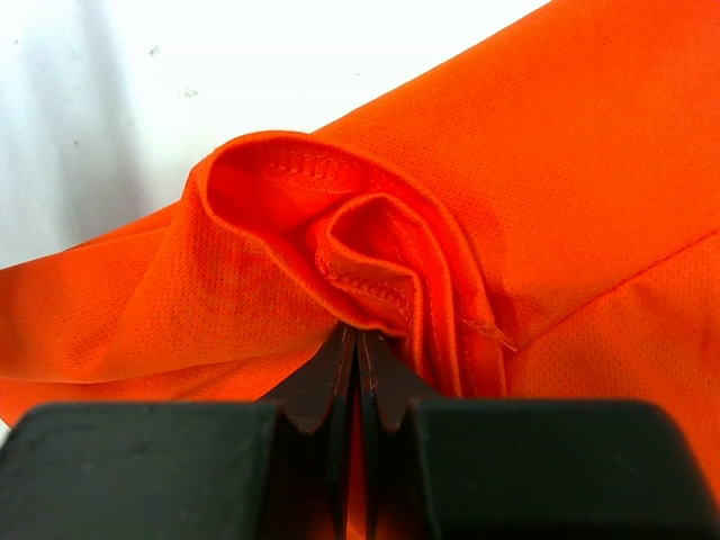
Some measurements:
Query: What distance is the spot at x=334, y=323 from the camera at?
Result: Around 13.0 cm.
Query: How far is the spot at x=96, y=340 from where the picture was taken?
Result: Around 13.6 cm.
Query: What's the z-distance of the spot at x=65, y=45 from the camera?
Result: Around 21.2 cm.
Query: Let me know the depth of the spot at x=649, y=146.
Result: Around 11.4 cm.
